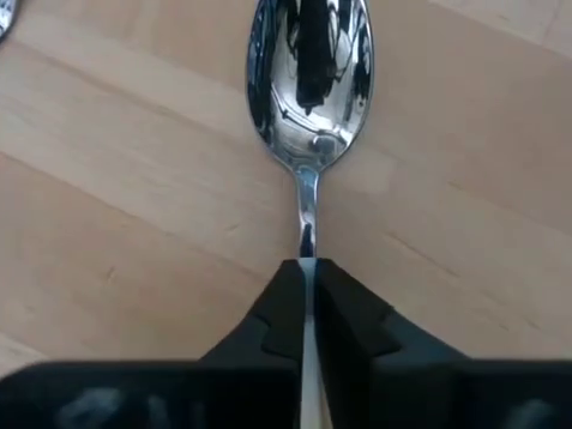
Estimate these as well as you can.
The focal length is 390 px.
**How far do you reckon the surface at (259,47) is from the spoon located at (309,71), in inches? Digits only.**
0.6

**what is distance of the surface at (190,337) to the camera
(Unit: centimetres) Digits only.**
10.4

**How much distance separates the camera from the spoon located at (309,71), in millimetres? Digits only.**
97

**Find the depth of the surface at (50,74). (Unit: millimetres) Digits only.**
108

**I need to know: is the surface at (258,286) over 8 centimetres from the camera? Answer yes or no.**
yes

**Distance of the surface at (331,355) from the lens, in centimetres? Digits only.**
8.0

